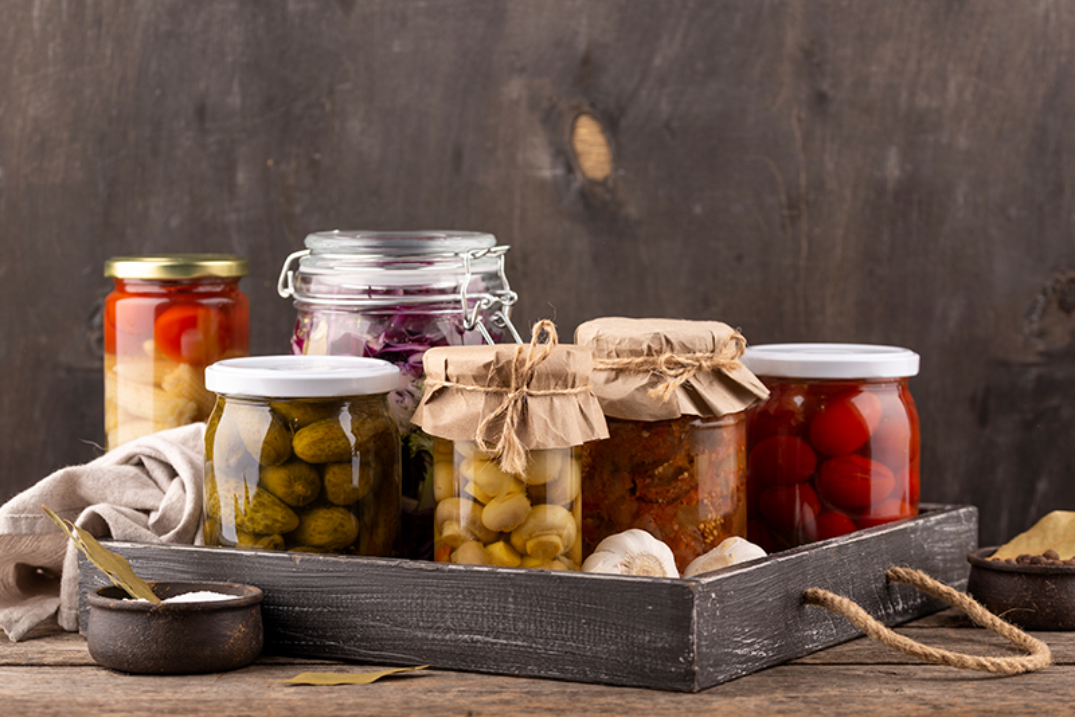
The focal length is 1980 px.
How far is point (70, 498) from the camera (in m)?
1.001
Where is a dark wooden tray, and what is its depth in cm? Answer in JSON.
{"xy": [577, 606], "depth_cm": 84.7}
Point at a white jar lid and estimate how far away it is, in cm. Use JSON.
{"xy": [301, 376], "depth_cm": 88.7}
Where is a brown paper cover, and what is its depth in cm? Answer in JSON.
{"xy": [540, 399], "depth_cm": 86.4}
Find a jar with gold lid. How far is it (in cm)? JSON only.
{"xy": [168, 337], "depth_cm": 102.8}
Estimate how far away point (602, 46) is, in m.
1.240
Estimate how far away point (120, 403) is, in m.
1.043
